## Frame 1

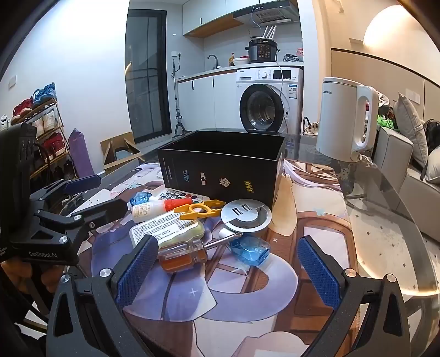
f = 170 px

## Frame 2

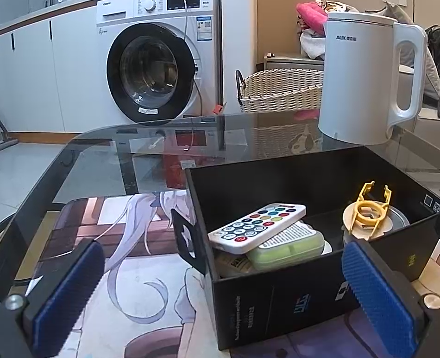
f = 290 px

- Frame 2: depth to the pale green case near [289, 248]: 0.185 m
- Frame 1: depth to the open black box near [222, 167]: 0.210 m
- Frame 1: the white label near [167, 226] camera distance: 0.175 m
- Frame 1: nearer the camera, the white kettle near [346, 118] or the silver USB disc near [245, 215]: the silver USB disc
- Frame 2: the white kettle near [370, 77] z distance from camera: 0.395 m
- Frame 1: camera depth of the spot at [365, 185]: 1.042 m
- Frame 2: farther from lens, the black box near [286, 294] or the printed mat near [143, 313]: the printed mat
